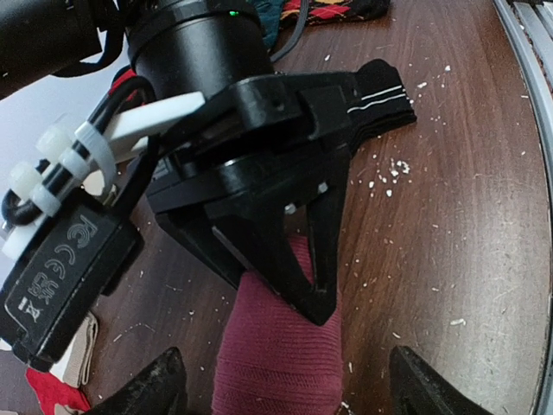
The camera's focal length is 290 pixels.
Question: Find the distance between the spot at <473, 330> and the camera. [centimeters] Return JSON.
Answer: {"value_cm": 11.8}

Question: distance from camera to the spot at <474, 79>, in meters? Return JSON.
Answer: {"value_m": 0.180}

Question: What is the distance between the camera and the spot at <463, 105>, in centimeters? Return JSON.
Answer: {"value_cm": 17.5}

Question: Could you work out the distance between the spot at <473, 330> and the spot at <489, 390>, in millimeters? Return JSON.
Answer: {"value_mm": 33}

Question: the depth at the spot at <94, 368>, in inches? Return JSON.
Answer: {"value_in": 7.8}

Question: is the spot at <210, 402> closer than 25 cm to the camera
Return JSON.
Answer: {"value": true}

